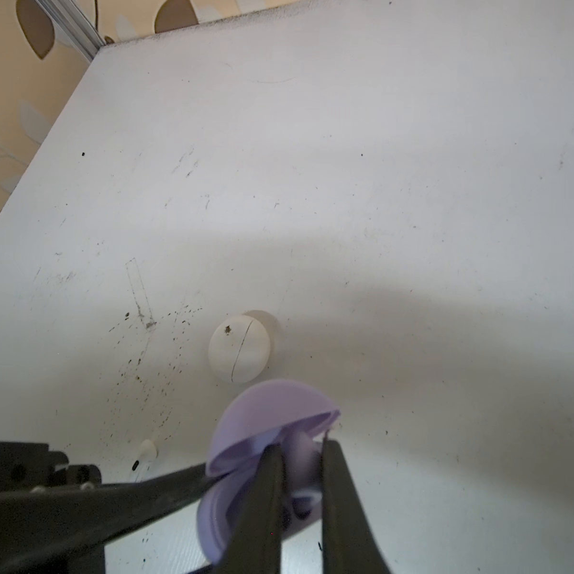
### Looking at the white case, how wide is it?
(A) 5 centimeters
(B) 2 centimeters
A

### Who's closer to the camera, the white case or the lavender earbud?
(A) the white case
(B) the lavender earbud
B

